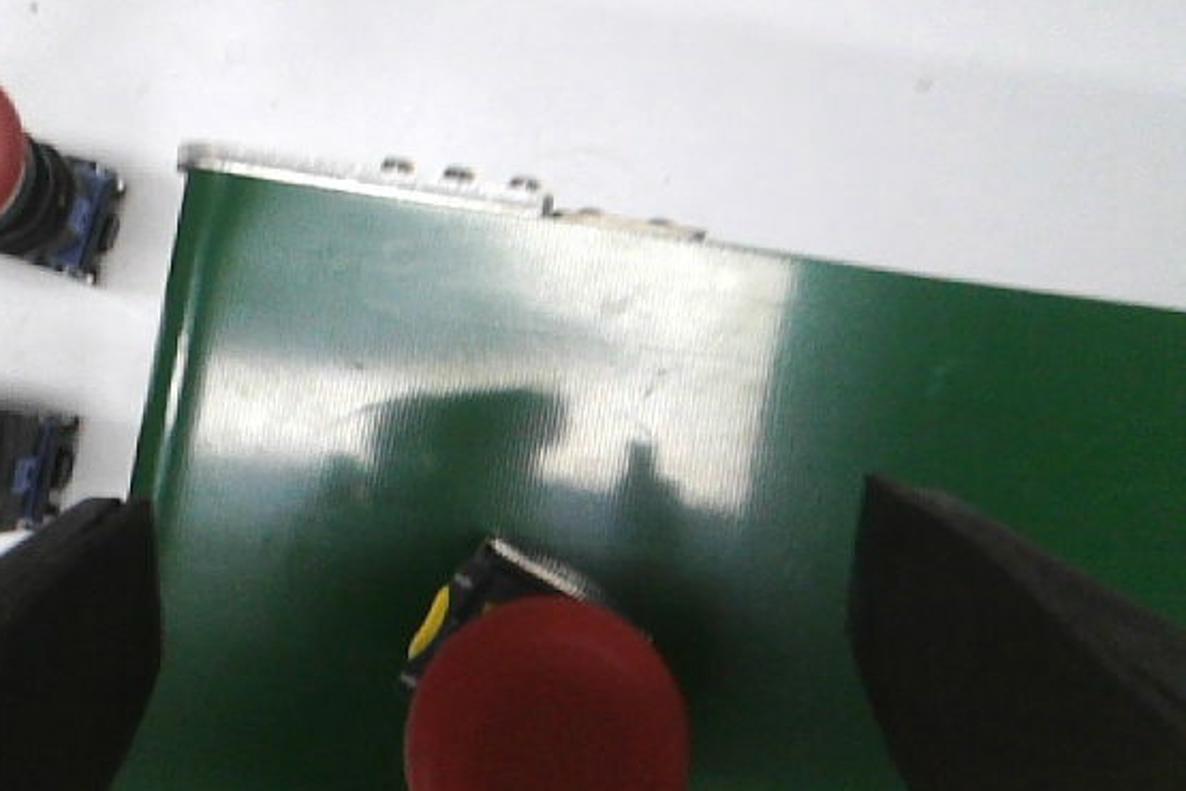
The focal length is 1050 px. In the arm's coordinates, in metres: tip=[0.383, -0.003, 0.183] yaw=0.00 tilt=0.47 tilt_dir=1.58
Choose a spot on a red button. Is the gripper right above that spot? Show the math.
Red button: pixel (548, 736)
Where the gripper would land: (488, 541)
Gap right in the picture ≈ 0.008 m
Gap up in the picture ≈ -0.019 m
Picture right, in the arm's axes = (cos(yaw), sin(yaw)) = (cos(0.00), sin(0.00)) = (1.000, 0.000)
Picture up, in the arm's axes = (-sin(yaw), cos(yaw)) = (0.000, 1.000)
Move = gap right × picture right + gap up × picture up = 0.008 × (1.000, 0.000) + (-0.019) × (0.000, 1.000) = (0.008, -0.019) m
New position = tip + move = (0.383, -0.003) + (0.008, -0.019) = (0.391, -0.022) m
Distance to move = √(0.008² + (-0.019)²) = 0.021 m
Lined up (within 0.02 m)? 0.021 ≥ 0.02, so no
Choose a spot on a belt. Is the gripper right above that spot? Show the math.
Belt: pixel (676, 411)
Where the gripper would land: (488, 541)
Gap right in the picture ≈ 0.038 m
Gap up in the picture ≈ 0.028 m
Picture right, in the arm's axes = (cos(yaw), sin(yaw)) = (cos(0.00), sin(0.00)) = (1.000, 0.000)
Picture up, in the arm's axes = (-sin(yaw), cos(yaw)) = (0.000, 1.000)
Move = gap right × picture right + gap up × picture up = 0.038 × (1.000, 0.000) + 0.028 × (0.000, 1.000) = (0.038, 0.028) m
New position = tip + move = (0.383, -0.003) + (0.038, 0.028) = (0.421, 0.025) m
Distance to move = √(0.038² + 0.028²) = 0.047 m
Lined up (within 0.02 m)? 0.047 ≥ 0.02, so no
